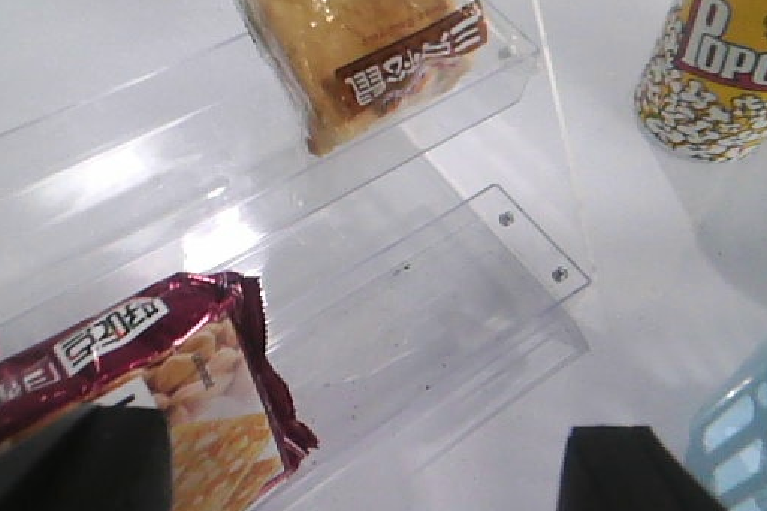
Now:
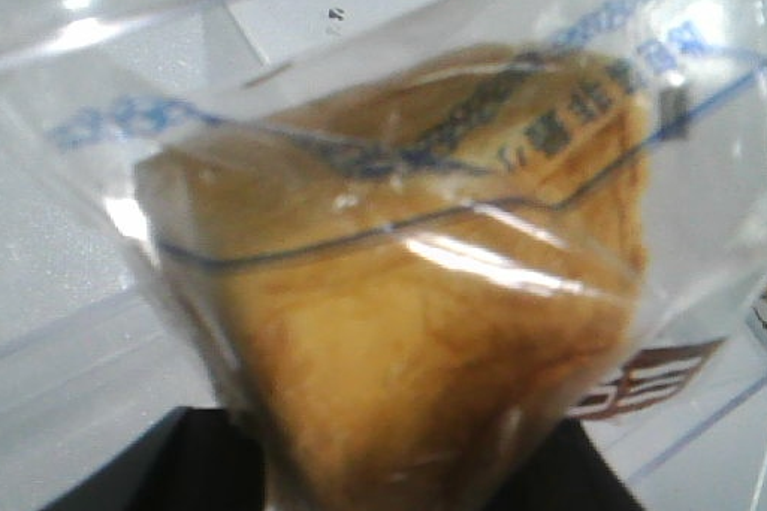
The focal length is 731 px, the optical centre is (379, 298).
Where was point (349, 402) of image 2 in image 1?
[306, 15]
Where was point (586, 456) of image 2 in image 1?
on the gripper
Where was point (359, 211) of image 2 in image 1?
out of view
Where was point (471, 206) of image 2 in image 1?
out of view
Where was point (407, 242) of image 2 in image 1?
out of view
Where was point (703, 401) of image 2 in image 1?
[615, 184]
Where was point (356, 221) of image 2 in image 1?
out of view
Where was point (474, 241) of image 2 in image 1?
out of view
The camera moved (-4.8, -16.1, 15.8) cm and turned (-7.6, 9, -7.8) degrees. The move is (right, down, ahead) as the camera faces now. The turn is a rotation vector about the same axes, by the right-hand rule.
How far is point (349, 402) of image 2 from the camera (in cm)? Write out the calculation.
Match in image 1: (306, 15)
Lens distortion: small
Without the rotation = (306, 15) rotated by (7.6, -9, 7.8) degrees = (229, -129)
Parallax in y = -129 − 402 = -531 px
Pixels from centre = -129 − 298 = -427 px
Depth = (focal length × move down − pixels from centre × move ahead) ÷ parallax = (731 × (-16.1) − (-427) × 15.8) ÷ (-531) = (-11769.1 − (-6746.6)) ÷ (-531) = -5022.5 ÷ (-531) = 9.5 cm
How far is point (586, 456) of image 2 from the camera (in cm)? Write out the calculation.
Match in image 1: it moves with the camera, so can't triangulate
Depth ≈ 10.1 cm
